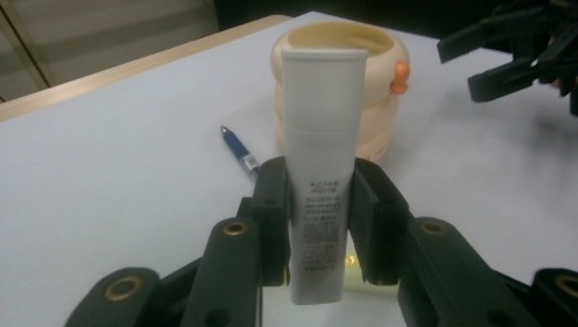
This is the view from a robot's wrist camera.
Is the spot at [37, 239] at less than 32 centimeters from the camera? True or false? True.
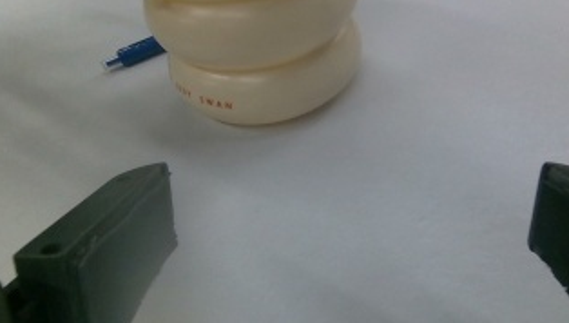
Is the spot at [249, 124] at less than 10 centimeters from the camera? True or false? False.
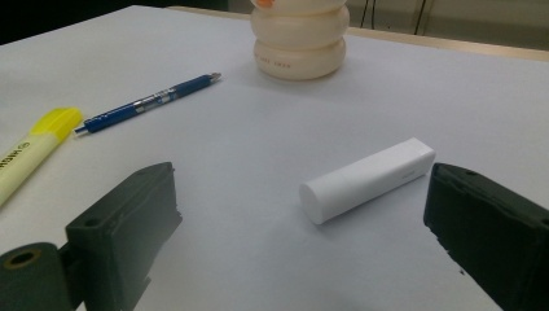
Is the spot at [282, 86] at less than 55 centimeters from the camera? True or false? True.
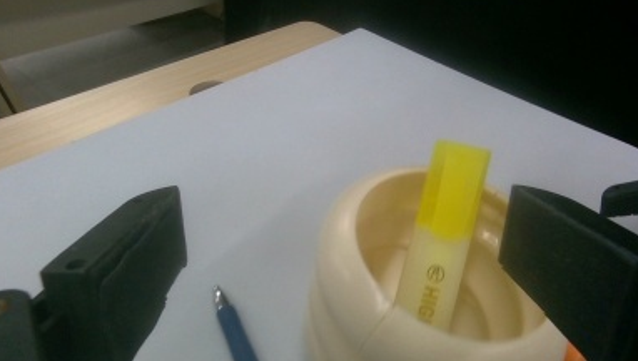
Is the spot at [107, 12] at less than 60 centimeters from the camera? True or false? False.
